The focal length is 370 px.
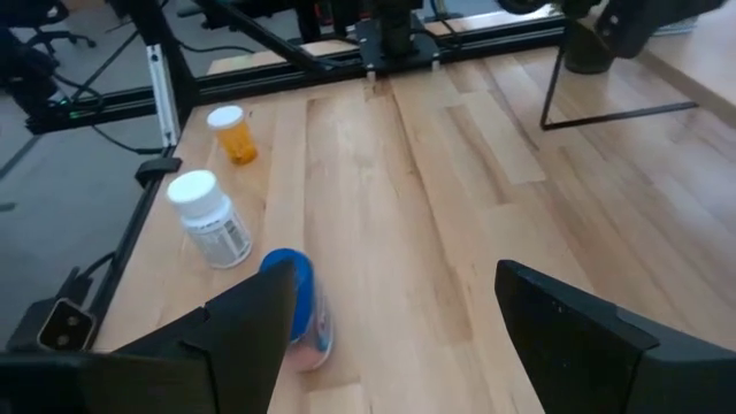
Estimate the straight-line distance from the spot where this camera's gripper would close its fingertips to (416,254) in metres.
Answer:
0.256

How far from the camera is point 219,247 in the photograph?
0.353 metres

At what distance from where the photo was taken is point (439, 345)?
297 millimetres

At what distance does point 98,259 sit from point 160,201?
10.1 centimetres

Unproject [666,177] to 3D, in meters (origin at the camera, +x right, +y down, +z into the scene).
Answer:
(0.316, -0.034, 0.389)

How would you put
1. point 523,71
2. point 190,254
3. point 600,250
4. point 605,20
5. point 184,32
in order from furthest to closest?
point 184,32 → point 523,71 → point 190,254 → point 600,250 → point 605,20

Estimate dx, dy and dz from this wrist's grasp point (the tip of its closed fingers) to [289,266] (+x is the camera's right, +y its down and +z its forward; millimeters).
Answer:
(-31, -3, -8)

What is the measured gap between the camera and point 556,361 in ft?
0.260

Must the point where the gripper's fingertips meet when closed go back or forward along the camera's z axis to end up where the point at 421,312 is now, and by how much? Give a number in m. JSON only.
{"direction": "forward", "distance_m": 0.210}

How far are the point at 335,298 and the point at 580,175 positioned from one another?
0.970 ft

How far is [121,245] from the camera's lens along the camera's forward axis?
419mm

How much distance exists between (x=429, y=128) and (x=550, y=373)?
0.447 m

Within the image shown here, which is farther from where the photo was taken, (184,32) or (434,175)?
(184,32)

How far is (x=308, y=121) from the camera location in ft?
1.806

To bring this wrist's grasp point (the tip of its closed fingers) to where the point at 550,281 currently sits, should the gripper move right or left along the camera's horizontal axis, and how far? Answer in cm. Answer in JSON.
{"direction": "right", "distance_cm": 3.4}

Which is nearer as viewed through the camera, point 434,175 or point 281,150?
point 434,175

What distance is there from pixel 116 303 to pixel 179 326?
373 millimetres

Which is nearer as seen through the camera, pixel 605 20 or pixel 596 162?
pixel 605 20

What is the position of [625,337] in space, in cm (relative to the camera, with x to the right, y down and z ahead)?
(4.4, 2.1, 6.2)

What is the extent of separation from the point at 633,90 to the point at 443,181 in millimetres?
317

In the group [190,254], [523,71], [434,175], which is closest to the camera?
[190,254]

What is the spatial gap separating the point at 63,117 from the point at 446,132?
64.2 centimetres

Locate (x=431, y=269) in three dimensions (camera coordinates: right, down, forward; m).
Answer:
(0.061, 0.055, 0.347)

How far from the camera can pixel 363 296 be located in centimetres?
33.7

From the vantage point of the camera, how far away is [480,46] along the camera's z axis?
2.023ft

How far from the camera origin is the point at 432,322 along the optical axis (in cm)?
31.1

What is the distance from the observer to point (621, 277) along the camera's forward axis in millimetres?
317
